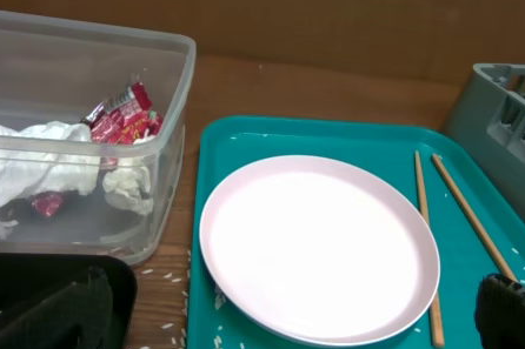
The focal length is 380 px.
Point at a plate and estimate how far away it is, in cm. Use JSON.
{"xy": [319, 248], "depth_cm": 30.8}
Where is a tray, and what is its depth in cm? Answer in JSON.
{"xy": [243, 139], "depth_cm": 41.7}
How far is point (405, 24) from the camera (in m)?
0.59
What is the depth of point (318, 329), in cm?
25.1
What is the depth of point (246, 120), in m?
0.42
